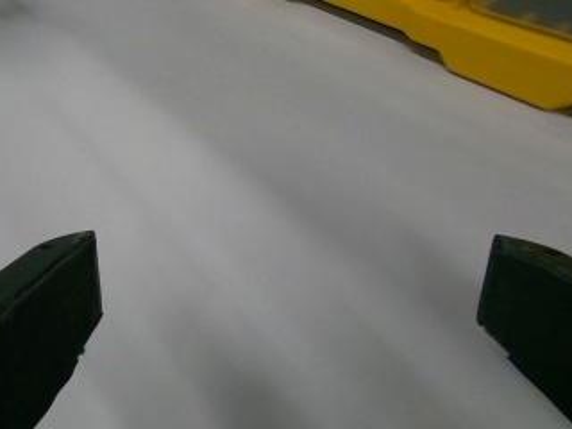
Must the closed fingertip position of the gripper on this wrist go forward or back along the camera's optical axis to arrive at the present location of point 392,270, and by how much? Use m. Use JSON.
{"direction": "forward", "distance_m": 0.030}

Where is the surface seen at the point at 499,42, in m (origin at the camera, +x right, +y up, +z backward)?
(0.095, 0.078, -0.183)

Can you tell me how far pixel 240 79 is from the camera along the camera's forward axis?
21.5 cm

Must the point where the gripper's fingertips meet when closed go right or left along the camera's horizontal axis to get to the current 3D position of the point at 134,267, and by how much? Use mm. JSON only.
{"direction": "left", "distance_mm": 57}

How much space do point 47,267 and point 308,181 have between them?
11.8cm

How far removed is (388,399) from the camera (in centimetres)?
11.8

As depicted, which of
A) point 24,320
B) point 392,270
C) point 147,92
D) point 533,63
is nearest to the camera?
point 24,320

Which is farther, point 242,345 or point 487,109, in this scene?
point 487,109

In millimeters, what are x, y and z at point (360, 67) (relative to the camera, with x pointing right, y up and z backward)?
(40, 80, -216)

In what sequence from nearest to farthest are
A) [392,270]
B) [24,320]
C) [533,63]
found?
[24,320] → [392,270] → [533,63]

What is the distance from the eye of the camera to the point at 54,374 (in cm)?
6.7

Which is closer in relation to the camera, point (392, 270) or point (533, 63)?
point (392, 270)

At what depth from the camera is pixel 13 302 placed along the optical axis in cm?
5.7

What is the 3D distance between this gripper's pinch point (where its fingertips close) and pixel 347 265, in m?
0.04

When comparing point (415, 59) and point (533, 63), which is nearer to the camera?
point (533, 63)

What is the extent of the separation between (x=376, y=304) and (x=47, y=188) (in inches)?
6.07

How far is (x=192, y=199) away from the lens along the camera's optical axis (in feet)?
0.54

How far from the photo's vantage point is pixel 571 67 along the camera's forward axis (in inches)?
6.69

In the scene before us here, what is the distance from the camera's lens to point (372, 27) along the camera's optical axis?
23.8 centimetres

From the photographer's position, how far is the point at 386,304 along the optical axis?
13.5cm

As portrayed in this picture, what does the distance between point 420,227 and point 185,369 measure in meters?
0.10

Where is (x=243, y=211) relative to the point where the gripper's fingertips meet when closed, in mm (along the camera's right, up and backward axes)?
(-16, 8, -48)

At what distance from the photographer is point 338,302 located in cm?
13.6

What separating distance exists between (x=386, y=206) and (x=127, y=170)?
0.12 meters

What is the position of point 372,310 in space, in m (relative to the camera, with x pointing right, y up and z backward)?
(0.029, -0.032, -0.134)

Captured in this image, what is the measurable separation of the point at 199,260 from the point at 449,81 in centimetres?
15.5

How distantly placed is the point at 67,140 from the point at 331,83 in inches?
5.61
